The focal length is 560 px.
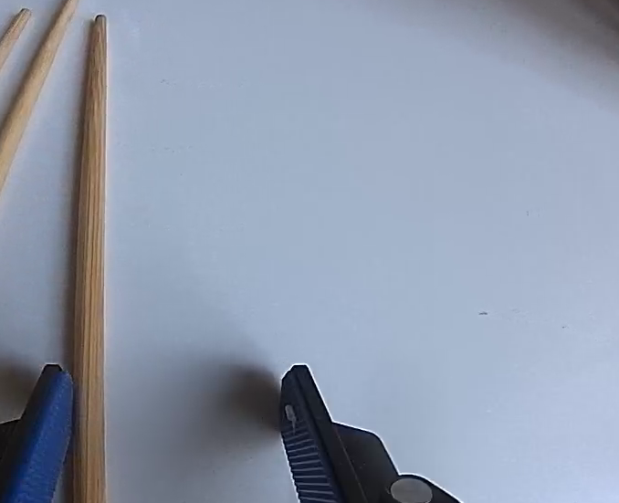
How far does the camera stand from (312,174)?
0.159m

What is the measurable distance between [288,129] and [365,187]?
0.029 m

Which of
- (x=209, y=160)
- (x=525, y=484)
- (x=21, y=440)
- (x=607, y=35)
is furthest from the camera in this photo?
(x=607, y=35)

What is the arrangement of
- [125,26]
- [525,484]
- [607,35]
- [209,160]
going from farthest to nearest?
[607,35] → [125,26] → [209,160] → [525,484]

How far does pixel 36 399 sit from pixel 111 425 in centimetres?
2.6

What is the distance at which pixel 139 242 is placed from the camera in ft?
0.464

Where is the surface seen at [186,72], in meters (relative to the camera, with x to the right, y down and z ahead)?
(-0.038, -0.058, 0.172)

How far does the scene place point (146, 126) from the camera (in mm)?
159

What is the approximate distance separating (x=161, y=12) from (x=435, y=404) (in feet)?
0.515

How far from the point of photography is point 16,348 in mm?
123

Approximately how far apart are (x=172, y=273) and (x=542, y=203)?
11.6 cm

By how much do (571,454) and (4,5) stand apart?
0.244 metres

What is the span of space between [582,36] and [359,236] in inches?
6.22

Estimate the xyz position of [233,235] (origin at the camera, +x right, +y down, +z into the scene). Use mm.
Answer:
(-20, -4, 147)

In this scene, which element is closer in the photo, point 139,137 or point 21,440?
point 21,440

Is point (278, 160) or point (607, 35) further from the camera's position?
point (607, 35)

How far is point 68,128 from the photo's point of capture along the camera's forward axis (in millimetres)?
155

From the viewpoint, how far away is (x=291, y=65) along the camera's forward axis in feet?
0.588

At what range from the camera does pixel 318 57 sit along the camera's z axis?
18.2 cm

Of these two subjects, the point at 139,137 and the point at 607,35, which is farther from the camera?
the point at 607,35

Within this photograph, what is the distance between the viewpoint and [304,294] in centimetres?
14.2

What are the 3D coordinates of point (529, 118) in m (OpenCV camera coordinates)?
(0.080, -0.046, 0.185)

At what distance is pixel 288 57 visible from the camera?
180mm
